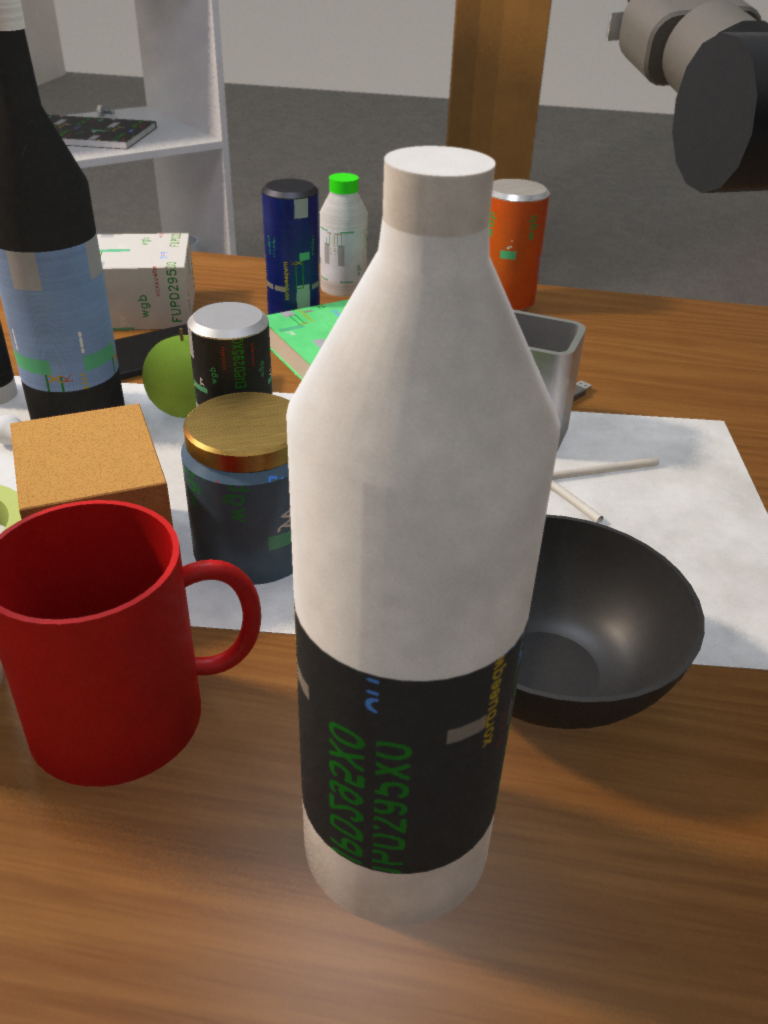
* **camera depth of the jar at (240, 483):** 20.1 inches.
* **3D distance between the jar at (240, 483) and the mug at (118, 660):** 5.8 inches.
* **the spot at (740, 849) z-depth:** 16.6 inches.
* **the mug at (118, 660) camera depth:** 15.5 inches.
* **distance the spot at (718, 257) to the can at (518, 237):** 88.9 inches.
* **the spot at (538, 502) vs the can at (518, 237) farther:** The can at (518, 237).
